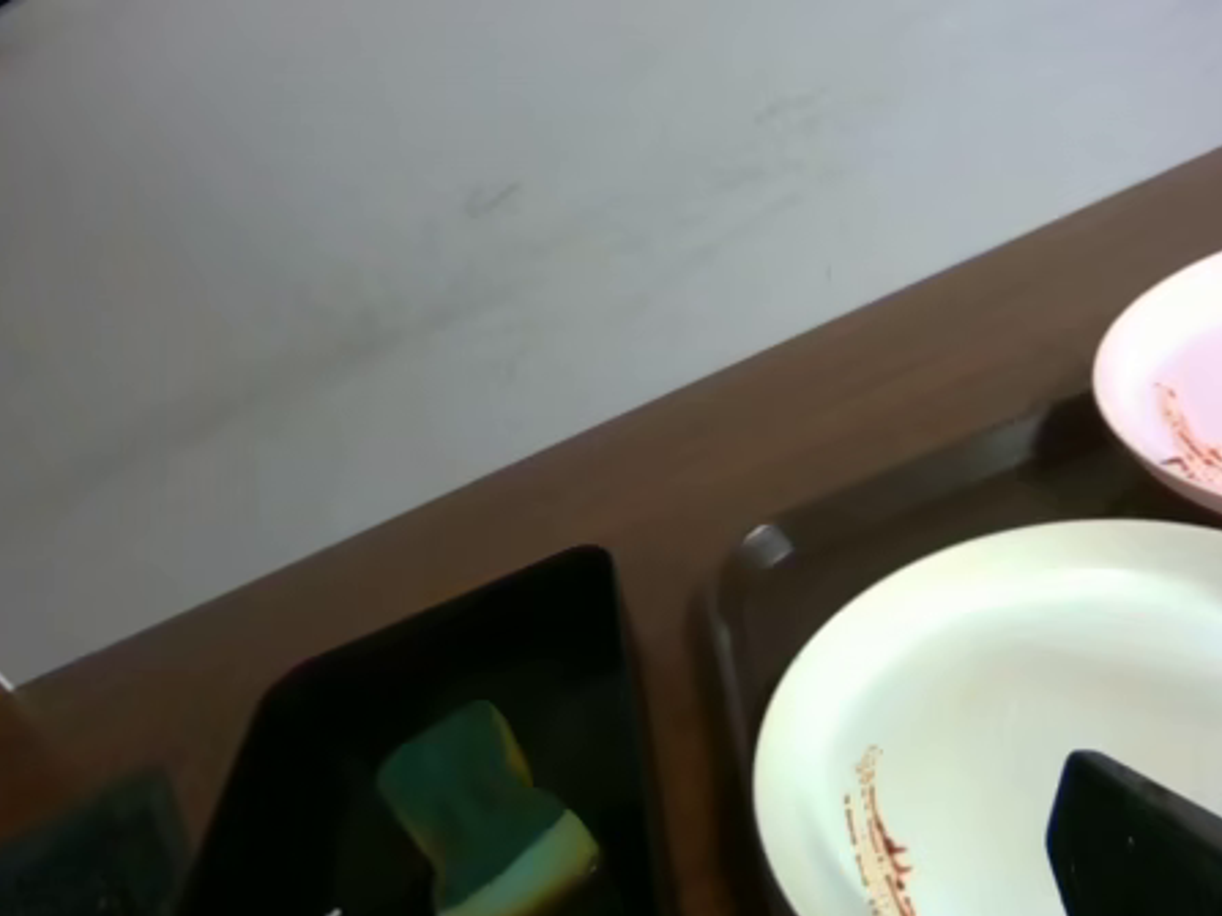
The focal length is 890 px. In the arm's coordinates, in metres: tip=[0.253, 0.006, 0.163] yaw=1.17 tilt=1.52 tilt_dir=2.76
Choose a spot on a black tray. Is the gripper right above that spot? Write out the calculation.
Black tray: pixel (293, 753)
Where the gripper would land: below the image
Error right in the image ≈ -0.234 m
Error up in the image ≈ 0.234 m
Image right, in the arm's axes = (cos(yaw), sin(yaw)) = (cos(1.17), sin(1.17)) = (0.390, 0.921)
Image up, in the arm's axes = (-sin(yaw), cos(yaw)) = (-0.921, 0.390)
Move = error right · image right + error up · image up = -0.234 · (0.390, 0.921) + 0.234 · (-0.921, 0.390) = (-0.307, -0.124) m
Target = tip + move = (0.253, 0.006) + (-0.307, -0.124) = (-0.054, -0.118) m
Distance to move = √((-0.307)² + (-0.124)²) = 0.331 m
Lined up (within 0.02 m)? 0.331 ≥ 0.02, so no
